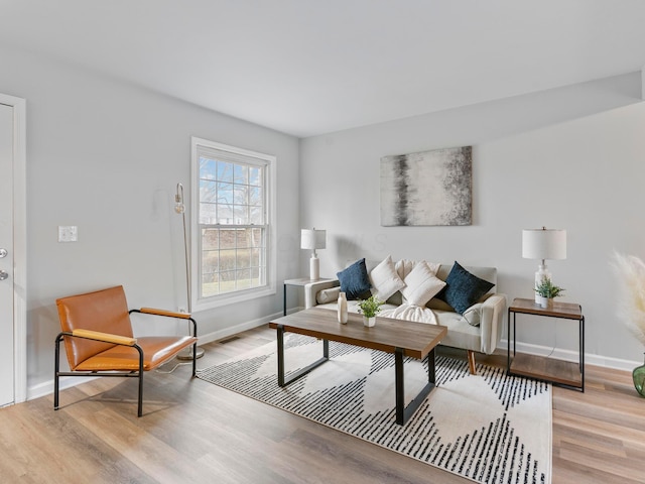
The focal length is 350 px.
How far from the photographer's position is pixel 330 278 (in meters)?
4.86

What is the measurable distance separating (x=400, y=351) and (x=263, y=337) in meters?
2.18

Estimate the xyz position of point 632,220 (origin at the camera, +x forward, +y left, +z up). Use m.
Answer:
(3.03, -2.68, 0.19)

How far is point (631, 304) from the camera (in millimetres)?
2711

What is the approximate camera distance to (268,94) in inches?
136

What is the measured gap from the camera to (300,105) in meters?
3.76

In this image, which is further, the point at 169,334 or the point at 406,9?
the point at 169,334

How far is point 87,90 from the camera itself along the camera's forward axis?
293 cm

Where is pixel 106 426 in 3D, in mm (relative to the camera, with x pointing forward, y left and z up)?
(2273, 1405, -1195)

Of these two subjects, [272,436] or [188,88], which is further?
[188,88]

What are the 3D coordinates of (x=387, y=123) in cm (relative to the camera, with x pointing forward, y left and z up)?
(435, -81, 147)

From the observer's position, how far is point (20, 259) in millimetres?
2562

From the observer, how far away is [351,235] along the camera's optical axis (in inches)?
185

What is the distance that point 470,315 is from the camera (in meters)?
3.04

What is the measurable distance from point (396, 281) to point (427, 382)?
1.23m

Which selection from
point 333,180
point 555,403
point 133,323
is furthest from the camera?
point 333,180

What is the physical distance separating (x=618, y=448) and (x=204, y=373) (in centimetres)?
295

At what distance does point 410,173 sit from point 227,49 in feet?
7.97

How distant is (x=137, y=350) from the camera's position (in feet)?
8.41

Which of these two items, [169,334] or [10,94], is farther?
[169,334]

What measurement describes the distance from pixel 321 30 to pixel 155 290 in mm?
2738

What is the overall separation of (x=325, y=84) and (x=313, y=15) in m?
1.03

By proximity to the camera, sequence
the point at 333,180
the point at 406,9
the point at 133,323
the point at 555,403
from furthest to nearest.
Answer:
1. the point at 333,180
2. the point at 133,323
3. the point at 555,403
4. the point at 406,9
